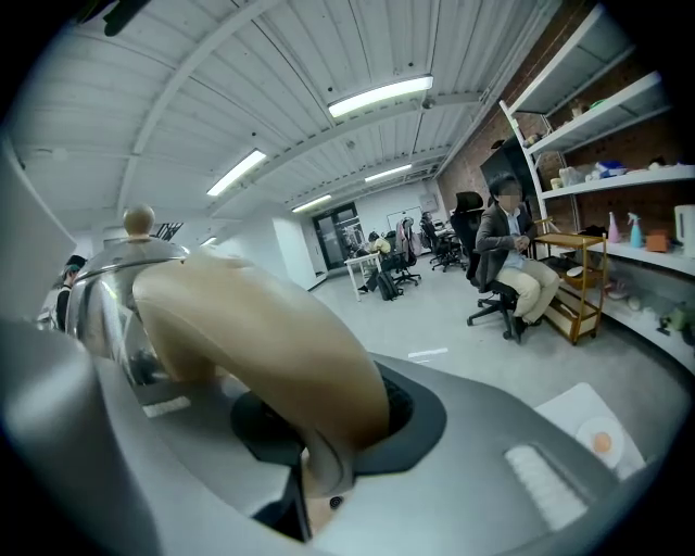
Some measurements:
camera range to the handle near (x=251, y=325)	0.2 feet
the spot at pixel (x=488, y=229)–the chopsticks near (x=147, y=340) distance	can't see any chopsticks
